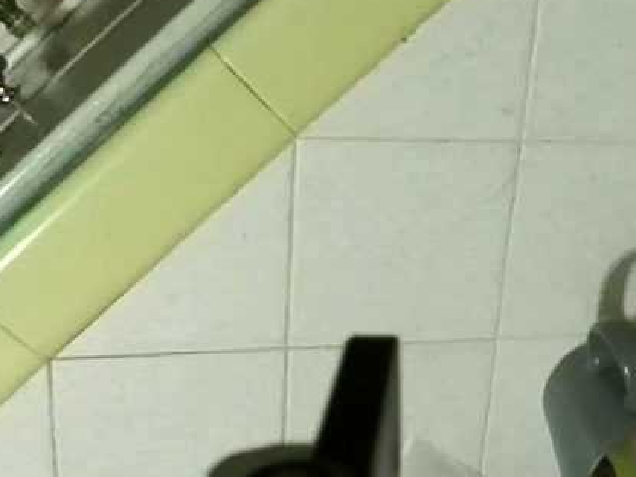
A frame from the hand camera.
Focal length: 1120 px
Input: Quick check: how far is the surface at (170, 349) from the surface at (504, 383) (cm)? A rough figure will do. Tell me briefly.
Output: ~18 centimetres
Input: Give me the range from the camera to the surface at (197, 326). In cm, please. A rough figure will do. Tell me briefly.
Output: 55 centimetres.
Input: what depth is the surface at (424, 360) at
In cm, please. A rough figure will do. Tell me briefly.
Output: Close to 58 centimetres.
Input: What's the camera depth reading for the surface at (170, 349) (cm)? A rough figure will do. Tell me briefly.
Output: It's roughly 55 centimetres from the lens.
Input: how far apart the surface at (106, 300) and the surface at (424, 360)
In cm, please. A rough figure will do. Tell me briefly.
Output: They're about 16 centimetres apart.
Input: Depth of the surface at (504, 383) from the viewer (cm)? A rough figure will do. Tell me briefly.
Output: The surface at (504, 383) sits about 59 centimetres away.
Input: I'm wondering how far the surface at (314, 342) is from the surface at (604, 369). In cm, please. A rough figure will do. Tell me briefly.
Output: About 15 centimetres apart.
